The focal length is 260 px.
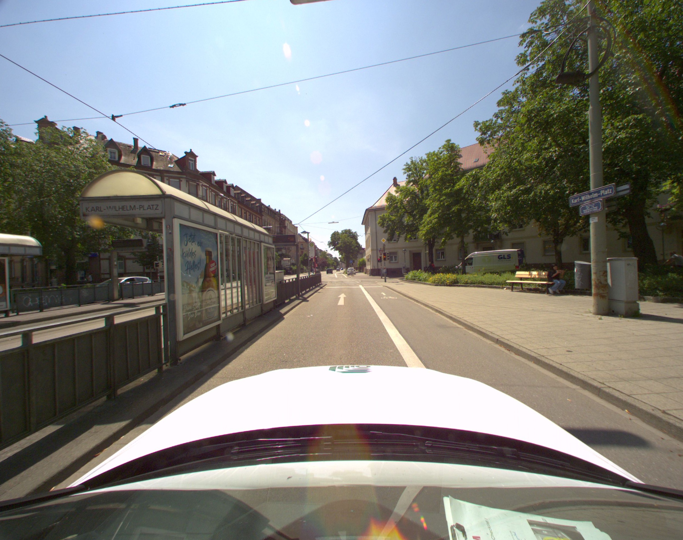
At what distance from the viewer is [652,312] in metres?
6.05

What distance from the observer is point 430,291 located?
13737mm

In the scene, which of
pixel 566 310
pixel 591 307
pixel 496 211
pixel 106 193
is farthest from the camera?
pixel 496 211

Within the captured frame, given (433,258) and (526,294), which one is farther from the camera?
(433,258)

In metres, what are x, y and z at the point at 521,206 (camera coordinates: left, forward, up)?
(-7.37, 10.78, 2.56)

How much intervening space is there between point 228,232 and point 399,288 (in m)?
12.9

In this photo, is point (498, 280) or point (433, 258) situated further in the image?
point (433, 258)

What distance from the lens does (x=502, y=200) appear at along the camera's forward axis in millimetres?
11093

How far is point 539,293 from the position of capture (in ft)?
33.1

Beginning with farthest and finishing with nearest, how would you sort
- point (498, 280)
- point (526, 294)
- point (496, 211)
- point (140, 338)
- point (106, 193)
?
point (498, 280) > point (496, 211) > point (526, 294) > point (106, 193) > point (140, 338)

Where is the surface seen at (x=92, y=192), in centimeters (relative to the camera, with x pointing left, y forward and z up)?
(389, 391, 116)

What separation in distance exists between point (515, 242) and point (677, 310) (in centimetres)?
2667

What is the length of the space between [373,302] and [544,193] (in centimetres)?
758

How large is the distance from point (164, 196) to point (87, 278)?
3713 centimetres

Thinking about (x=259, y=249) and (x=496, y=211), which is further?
(x=496, y=211)

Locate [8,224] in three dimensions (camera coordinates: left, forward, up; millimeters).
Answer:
(22726, 17174, 2888)

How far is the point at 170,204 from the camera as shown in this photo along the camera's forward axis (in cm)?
390

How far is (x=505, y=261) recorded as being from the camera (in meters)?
20.6

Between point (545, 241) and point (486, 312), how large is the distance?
27021mm

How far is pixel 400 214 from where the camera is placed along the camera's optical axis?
113 feet

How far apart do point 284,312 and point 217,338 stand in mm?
3601

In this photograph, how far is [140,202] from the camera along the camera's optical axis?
3853 mm

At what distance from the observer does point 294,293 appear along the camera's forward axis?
1266cm
